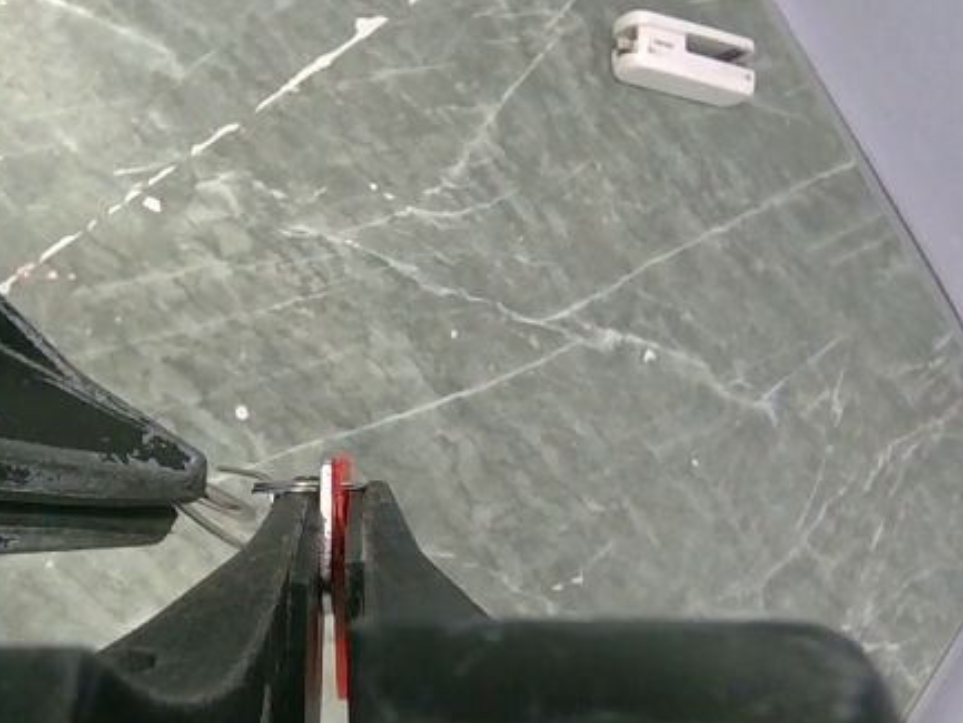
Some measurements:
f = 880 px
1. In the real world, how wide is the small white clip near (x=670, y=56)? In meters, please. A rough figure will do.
0.04 meters
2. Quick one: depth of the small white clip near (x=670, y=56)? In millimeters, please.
543 millimeters
